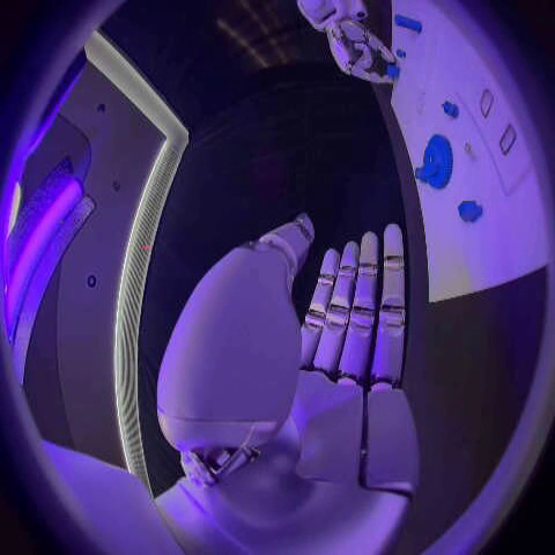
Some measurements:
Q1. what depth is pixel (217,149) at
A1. 0.924 m

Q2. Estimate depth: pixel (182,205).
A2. 0.937 m

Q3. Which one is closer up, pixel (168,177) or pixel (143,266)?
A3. pixel (143,266)

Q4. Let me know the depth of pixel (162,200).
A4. 1.045 m

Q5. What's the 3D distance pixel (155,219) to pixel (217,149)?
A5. 0.673 m

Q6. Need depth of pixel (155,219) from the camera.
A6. 1.002 m

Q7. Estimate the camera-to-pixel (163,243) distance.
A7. 0.933 m

